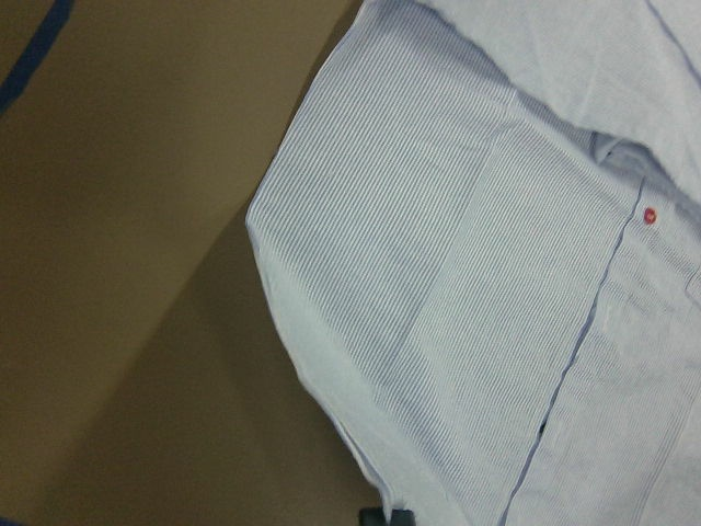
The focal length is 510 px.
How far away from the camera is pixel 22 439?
276 millimetres

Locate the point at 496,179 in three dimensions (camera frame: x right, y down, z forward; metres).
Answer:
(0.104, -0.062, 0.365)

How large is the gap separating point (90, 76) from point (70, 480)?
226 mm

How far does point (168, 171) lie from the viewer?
0.296 metres

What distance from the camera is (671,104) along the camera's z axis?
1.307 feet

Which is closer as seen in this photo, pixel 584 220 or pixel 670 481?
pixel 584 220

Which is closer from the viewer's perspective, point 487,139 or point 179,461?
point 179,461

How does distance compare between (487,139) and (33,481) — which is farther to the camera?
(487,139)

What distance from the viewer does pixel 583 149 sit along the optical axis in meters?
0.388

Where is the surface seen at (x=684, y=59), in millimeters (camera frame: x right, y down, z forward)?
(272, -169, 413)

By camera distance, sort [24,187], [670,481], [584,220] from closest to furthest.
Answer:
[24,187] → [584,220] → [670,481]

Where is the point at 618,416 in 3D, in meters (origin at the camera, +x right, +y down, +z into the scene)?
(0.213, 0.120, 0.406)

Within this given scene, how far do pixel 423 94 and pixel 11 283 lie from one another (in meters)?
0.272

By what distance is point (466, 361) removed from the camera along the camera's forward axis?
36.0 centimetres

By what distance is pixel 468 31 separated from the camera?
1.139ft

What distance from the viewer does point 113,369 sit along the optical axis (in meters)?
0.289

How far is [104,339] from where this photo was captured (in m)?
0.287

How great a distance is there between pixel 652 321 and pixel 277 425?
311 mm

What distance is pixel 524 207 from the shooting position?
0.373 m

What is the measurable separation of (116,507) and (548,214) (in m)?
0.344

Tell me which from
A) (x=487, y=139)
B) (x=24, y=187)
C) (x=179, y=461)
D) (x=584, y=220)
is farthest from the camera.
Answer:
(x=584, y=220)

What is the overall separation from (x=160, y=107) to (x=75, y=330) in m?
0.135

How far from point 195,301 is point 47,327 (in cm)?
7.9
